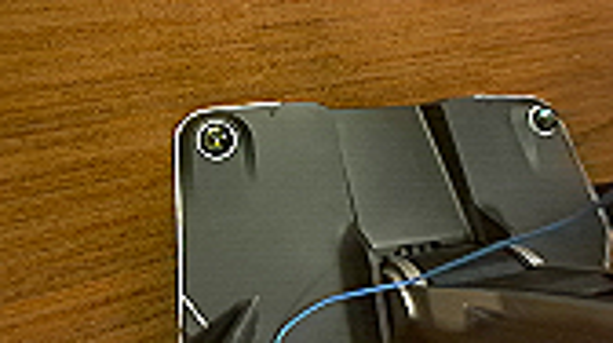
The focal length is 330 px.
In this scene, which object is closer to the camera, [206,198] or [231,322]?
[231,322]

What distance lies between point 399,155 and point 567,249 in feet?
0.964

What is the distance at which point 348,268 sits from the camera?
423 mm

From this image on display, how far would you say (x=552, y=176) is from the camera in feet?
1.809

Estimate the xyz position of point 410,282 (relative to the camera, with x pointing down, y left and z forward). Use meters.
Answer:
(0.116, -0.108, 0.344)

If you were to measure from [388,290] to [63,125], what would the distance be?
0.604m

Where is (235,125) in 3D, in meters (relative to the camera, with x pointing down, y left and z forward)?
(-0.064, 0.100, 0.465)

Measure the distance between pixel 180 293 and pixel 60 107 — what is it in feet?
1.496

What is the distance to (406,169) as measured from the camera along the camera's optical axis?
53.3 cm

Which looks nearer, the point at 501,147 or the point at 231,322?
the point at 231,322

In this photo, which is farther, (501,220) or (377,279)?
(501,220)

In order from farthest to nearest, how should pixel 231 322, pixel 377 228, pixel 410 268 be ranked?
pixel 377 228 → pixel 410 268 → pixel 231 322

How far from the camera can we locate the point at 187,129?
0.463m

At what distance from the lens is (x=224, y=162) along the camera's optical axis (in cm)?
44.7

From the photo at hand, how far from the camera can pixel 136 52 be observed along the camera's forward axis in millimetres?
630

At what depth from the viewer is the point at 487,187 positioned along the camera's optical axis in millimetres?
515

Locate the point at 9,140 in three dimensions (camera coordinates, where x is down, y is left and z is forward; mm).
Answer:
(-57, 543, 603)

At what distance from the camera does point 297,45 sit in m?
0.703

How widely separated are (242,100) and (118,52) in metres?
0.285

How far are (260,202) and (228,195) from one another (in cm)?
4.4

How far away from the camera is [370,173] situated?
51.8 cm

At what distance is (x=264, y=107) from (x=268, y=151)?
2.81 inches

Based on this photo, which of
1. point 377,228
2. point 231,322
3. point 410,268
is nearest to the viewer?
point 231,322
